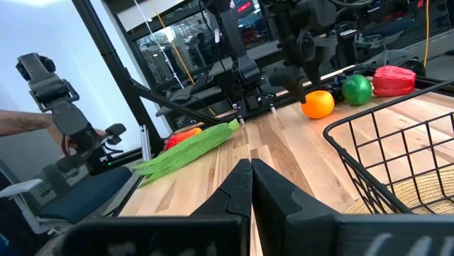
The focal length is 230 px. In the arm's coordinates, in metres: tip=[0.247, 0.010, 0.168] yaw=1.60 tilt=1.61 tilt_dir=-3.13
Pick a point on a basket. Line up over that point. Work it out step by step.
Basket: at (415, 191)
Going straight down, the gripper lands: below the picture
Error right in the picture ≈ 0.167 m
Error up in the picture ≈ 0.147 m
Picture right, in the arm's axes = (cos(yaw), sin(yaw)) = (cos(1.60), sin(1.60)) = (-0.029, 1.000)
Picture up, in the arm's axes = (-sin(yaw), cos(yaw)) = (-1.000, -0.029)
Move = error right × picture right + error up × picture up = 0.167 × (-0.029, 1.000) + 0.147 × (-1.000, -0.029) = (-0.152, 0.163) m
New position = tip + move = (0.247, 0.010) + (-0.152, 0.163) = (0.095, 0.173) m
Distance to move = √((-0.152)² + 0.163²) = 0.223 m
Lined up to begin with (within 0.02 m)? 0.223 ≥ 0.02, so no
